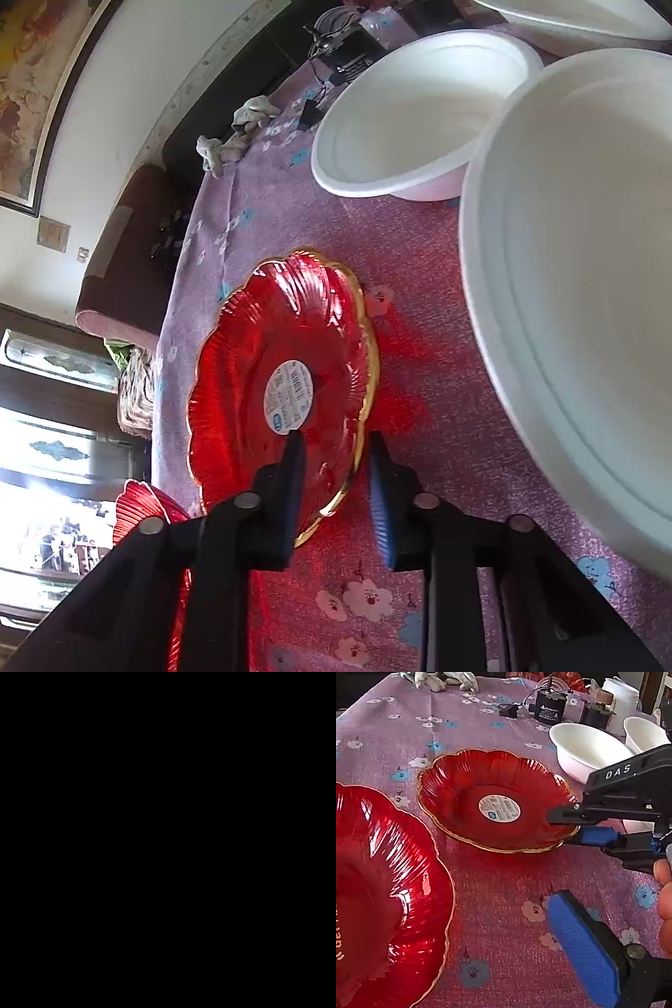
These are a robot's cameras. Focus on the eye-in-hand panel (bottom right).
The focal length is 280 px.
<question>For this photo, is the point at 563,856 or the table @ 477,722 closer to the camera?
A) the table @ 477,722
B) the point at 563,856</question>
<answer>B)</answer>
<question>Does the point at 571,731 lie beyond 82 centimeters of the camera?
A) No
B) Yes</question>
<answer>A)</answer>
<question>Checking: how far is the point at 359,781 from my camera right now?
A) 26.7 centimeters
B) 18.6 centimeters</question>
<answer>A)</answer>
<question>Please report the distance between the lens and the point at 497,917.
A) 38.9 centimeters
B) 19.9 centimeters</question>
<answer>B)</answer>
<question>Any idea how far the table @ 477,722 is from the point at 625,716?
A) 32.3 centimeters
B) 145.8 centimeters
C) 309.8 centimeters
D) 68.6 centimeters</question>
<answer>A)</answer>
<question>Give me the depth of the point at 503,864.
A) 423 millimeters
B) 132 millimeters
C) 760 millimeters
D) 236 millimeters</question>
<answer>D)</answer>
